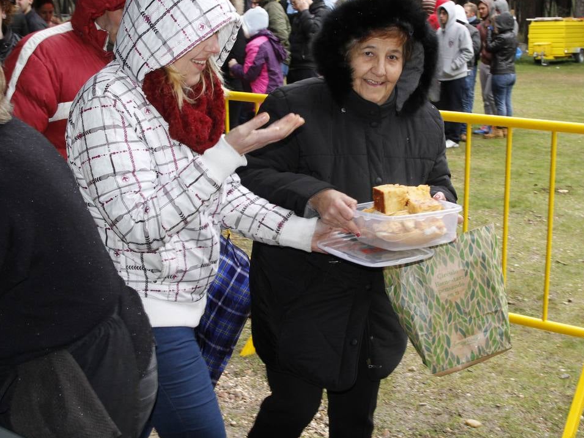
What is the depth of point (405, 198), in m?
2.412
